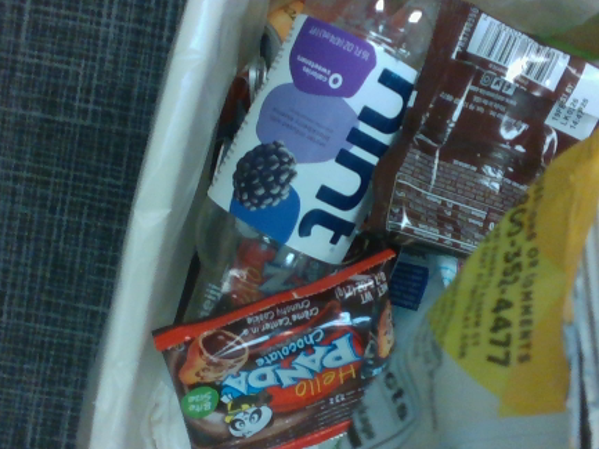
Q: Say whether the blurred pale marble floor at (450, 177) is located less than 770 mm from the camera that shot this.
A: No blurred pale marble floor in view, so I can't say.
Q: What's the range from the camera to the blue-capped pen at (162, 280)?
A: There isn't a blue-capped pen in this view.
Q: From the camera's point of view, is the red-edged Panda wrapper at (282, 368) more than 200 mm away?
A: Yes
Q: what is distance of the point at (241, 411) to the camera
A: It's roughly 369 mm from the lens.
